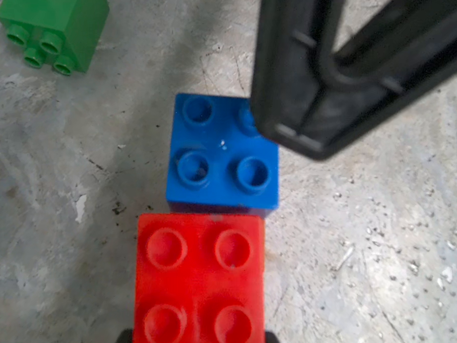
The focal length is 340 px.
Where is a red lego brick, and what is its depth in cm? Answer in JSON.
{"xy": [198, 325], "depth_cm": 8.0}
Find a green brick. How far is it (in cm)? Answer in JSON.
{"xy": [54, 10], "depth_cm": 14.7}
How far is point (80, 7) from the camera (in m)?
0.15
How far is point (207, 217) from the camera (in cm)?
8.5
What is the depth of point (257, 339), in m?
0.08
